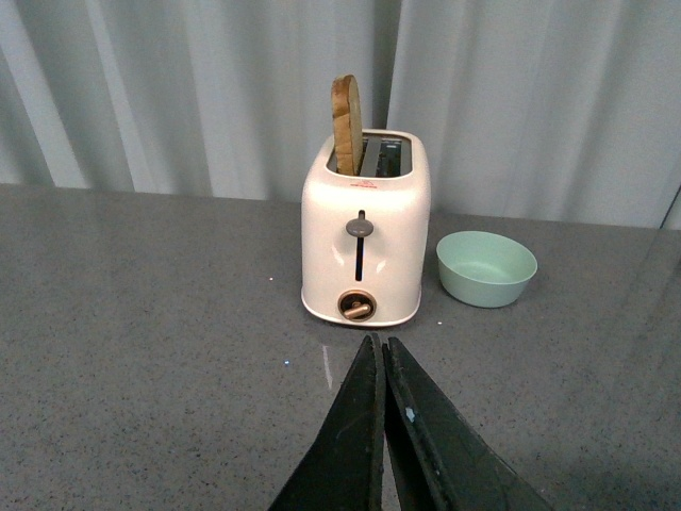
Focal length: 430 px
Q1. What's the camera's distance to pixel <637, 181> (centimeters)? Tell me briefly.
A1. From where the picture was taken, pixel <637, 181> is about 65.6 cm away.

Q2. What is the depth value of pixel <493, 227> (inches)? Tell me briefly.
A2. Pixel <493, 227> appears at a camera distance of 27.2 in.

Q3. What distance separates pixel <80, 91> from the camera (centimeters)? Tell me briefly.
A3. The distance from the camera to pixel <80, 91> is 69.7 cm.

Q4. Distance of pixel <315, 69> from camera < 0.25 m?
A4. No

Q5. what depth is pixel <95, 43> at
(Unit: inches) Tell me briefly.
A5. Measured from the camera, pixel <95, 43> is 25.2 in away.

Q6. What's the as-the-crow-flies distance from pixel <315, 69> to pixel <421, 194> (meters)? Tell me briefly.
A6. The vector from pixel <315, 69> to pixel <421, 194> has a length of 0.335 m.

